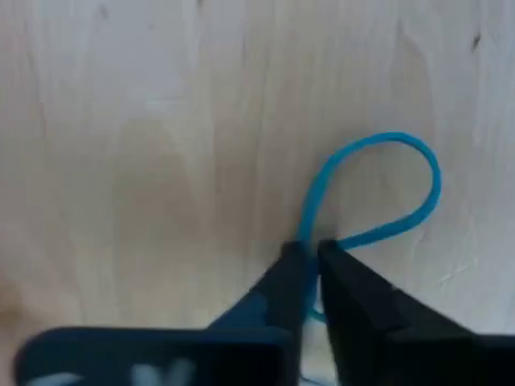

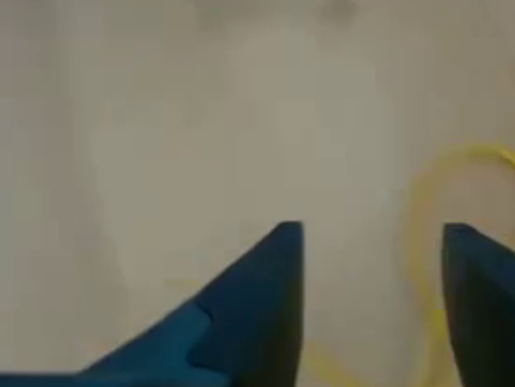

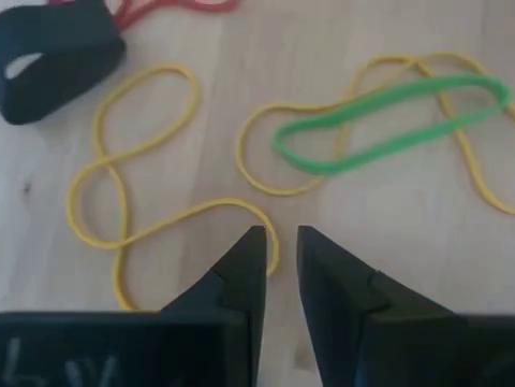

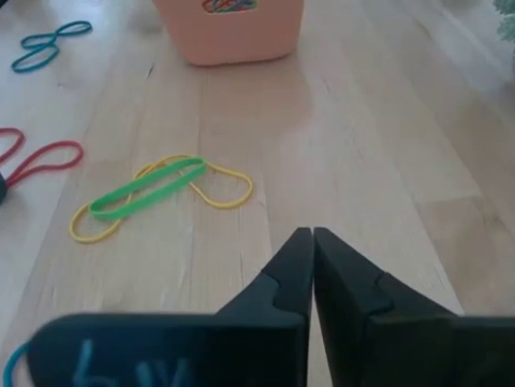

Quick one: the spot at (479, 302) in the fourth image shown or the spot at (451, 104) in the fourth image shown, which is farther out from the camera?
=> spot at (451, 104) in the fourth image shown
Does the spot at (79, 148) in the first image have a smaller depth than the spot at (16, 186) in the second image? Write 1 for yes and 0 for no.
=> 1
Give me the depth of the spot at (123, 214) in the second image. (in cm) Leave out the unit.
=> 19.5
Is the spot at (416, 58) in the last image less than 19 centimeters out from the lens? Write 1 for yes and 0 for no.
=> 0
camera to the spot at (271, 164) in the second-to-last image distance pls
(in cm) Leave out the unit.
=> 12.8
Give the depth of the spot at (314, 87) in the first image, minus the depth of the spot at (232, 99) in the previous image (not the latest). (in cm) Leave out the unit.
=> -5.6
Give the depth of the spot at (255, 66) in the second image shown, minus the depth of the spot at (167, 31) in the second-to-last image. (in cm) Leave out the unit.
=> 5.4
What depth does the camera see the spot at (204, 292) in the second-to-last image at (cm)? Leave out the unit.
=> 6.6
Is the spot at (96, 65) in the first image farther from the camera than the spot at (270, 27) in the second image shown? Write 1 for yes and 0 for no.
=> 0
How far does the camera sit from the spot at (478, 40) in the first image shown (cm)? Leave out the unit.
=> 6.9
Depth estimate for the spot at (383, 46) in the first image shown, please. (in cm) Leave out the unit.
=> 7.1
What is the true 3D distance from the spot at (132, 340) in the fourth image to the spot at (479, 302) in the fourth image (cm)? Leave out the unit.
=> 19.1
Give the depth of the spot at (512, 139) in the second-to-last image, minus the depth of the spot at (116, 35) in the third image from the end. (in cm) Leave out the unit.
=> -7.5
